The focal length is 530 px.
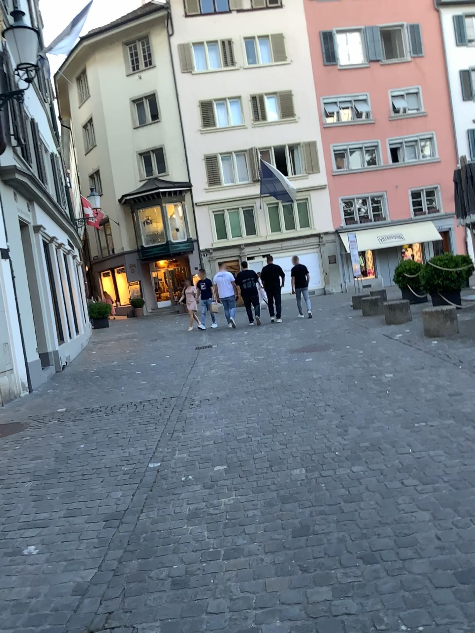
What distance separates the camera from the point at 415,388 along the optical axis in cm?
479

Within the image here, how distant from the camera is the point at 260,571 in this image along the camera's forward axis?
229 centimetres

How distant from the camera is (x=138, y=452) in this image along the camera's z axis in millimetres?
4266

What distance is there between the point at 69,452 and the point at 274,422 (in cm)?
175

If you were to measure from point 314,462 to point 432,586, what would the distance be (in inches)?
57.7

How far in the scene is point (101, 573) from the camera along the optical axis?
2.50 metres

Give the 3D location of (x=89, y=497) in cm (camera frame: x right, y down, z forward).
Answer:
(-96, 123, 345)

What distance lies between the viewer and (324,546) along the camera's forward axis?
240 centimetres

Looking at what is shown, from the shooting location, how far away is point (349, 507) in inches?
108

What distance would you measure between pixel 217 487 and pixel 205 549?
2.47 feet

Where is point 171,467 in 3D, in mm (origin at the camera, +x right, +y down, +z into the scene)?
(-475, 1141, 3814)

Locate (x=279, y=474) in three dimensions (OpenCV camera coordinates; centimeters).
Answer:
(27, 105, 335)

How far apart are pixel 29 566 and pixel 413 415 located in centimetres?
286

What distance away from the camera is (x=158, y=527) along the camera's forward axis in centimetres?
289

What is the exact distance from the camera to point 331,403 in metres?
4.78

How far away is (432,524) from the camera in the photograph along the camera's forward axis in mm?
2457
